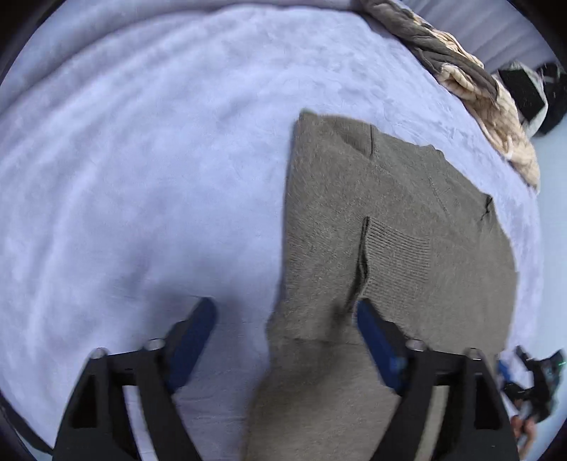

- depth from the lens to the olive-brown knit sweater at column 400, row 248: 155 millimetres
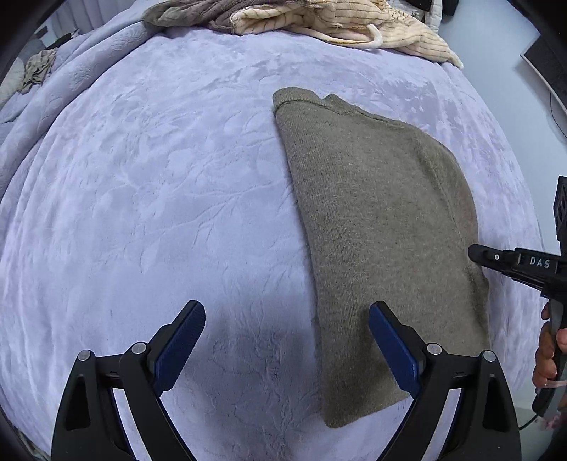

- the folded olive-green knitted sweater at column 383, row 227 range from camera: 157 millimetres
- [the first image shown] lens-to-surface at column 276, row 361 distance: 122 millimetres
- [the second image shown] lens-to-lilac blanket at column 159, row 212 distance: 176 millimetres
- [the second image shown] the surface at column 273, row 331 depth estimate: 163 millimetres
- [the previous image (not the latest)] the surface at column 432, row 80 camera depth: 239 millimetres
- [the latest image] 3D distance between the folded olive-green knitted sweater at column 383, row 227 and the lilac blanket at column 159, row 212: 192 millimetres
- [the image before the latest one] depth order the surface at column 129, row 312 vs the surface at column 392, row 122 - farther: the surface at column 392, row 122
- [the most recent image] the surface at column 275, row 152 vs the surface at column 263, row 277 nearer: the surface at column 263, row 277
